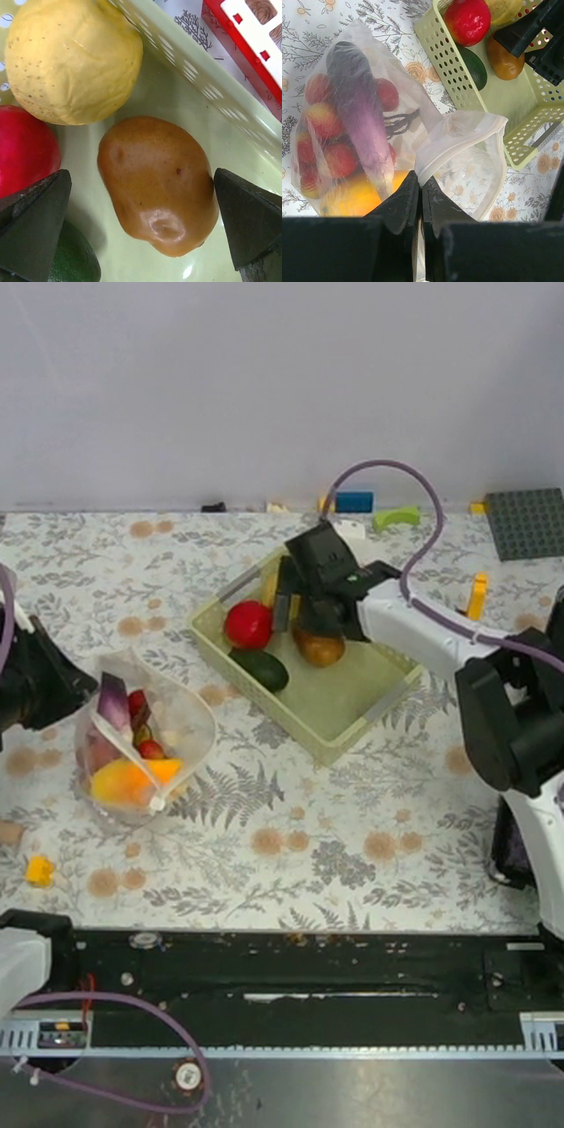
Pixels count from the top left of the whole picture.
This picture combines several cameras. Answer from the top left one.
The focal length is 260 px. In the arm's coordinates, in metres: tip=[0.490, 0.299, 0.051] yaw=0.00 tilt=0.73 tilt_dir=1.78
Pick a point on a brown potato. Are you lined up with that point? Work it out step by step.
Brown potato: pixel (160, 194)
Where the gripper would land if lowered straight down: (142, 175)
Error right in the picture ≈ 0.013 m
Error up in the picture ≈ -0.005 m
Picture right, in the arm's axes = (cos(yaw), sin(yaw)) = (cos(0.00), sin(0.00)) = (1.000, 0.000)
Picture up, in the arm's axes = (-sin(yaw), cos(yaw)) = (0.000, 1.000)
Move = error right × picture right + error up × picture up = 0.013 × (1.000, 0.000) + (-0.005) × (0.000, 1.000) = (0.013, -0.005) m
Target = tip + move = (0.490, 0.299) + (0.013, -0.005) = (0.503, 0.294) m
Length of the move = √(0.013² + (-0.005)²) = 0.014 m
Lined up (within 0.02 m)? 0.014 < 0.02, so yes
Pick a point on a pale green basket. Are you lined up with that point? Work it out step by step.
Pale green basket: pixel (244, 147)
Where the gripper would land if lowered straight down: (142, 175)
Error right in the picture ≈ 0.064 m
Error up in the picture ≈ 0.012 m
Picture right, in the arm's axes = (cos(yaw), sin(yaw)) = (cos(0.00), sin(0.00)) = (1.000, 0.000)
Picture up, in the arm's axes = (-sin(yaw), cos(yaw)) = (0.000, 1.000)
Move = error right × picture right + error up × picture up = 0.064 × (1.000, 0.000) + 0.012 × (0.000, 1.000) = (0.064, 0.012) m
Target = tip + move = (0.490, 0.299) + (0.064, 0.012) = (0.554, 0.311) m
Length of the move = √(0.064² + 0.012²) = 0.065 m
Lined up (within 0.02 m)? 0.065 ≥ 0.02, so no
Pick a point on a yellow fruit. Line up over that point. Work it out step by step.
Yellow fruit: pixel (72, 59)
Where the gripper would land if lowered straight down: (142, 175)
Error right in the picture ≈ -0.025 m
Error up in the picture ≈ 0.062 m
Picture right, in the arm's axes = (cos(yaw), sin(yaw)) = (cos(0.00), sin(0.00)) = (1.000, 0.000)
Picture up, in the arm's axes = (-sin(yaw), cos(yaw)) = (0.000, 1.000)
Move = error right × picture right + error up × picture up = -0.025 × (1.000, 0.000) + 0.062 × (0.000, 1.000) = (-0.025, 0.062) m
Target = tip + move = (0.490, 0.299) + (-0.025, 0.062) = (0.465, 0.361) m
Length of the move = √((-0.025)² + 0.062²) = 0.067 m
Lined up before the move (within 0.02 m)? 0.067 ≥ 0.02, so no
